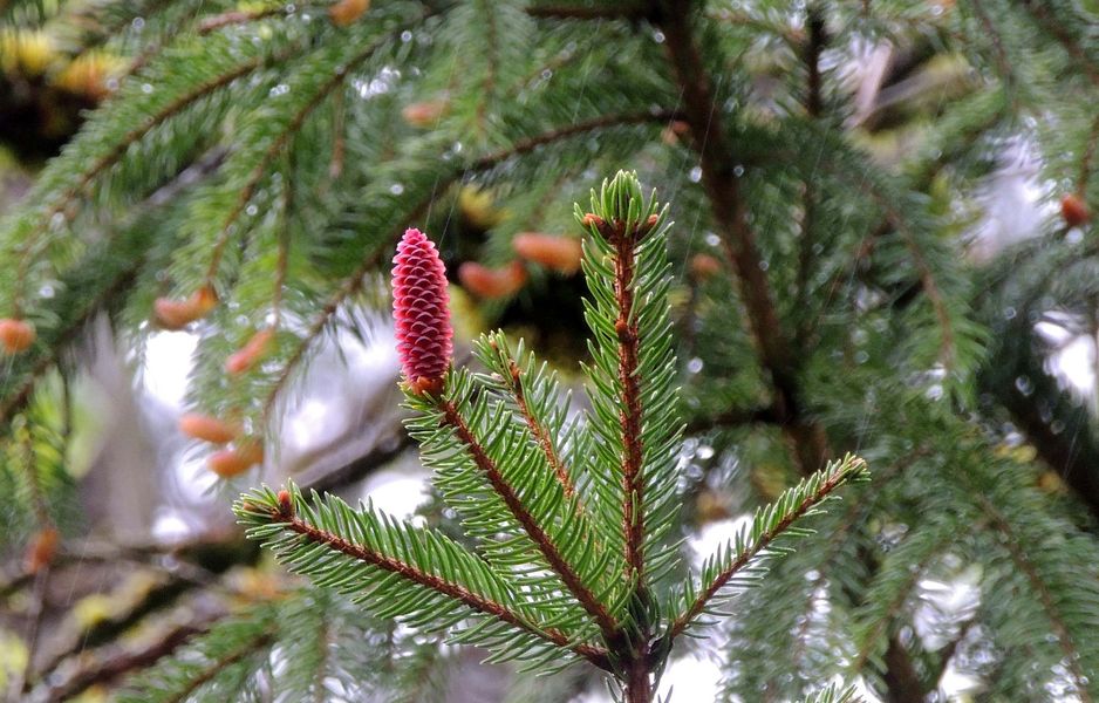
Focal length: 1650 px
**Can you see whether the pink spruce cone at x=421, y=313 or the small orange bud at x=550, y=251 is farther from the camera? Return JSON.**
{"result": "small orange bud"}

**Estimate the pink spruce cone at x=421, y=313's real width, not how big it looks in the image. (Unit: inches) Return JSON.**
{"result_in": 0.6}

**In the real world which is larger: the pink spruce cone at x=421, y=313 or the reddish brown stem at x=629, y=408? Return JSON.**
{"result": "reddish brown stem"}

